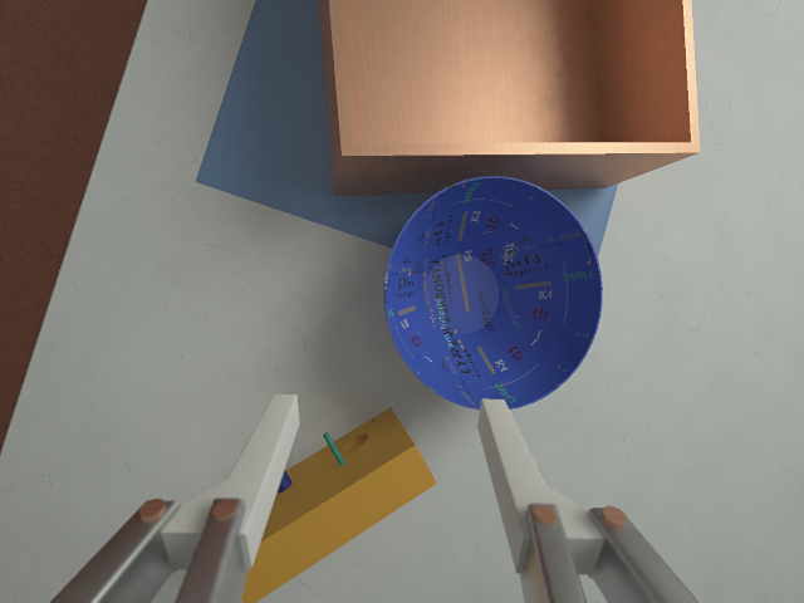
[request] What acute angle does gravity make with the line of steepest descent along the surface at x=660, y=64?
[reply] ~0 deg
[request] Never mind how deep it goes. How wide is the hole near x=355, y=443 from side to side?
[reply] ~2.6 centimeters
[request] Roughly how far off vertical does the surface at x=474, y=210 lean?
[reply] ~33 deg
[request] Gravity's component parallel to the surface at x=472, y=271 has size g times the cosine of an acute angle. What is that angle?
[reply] ~90 deg
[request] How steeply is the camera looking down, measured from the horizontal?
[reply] ~78 deg
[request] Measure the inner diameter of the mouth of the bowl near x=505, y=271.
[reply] ~18.0 centimeters
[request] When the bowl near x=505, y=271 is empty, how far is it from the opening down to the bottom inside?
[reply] ~8.4 centimeters
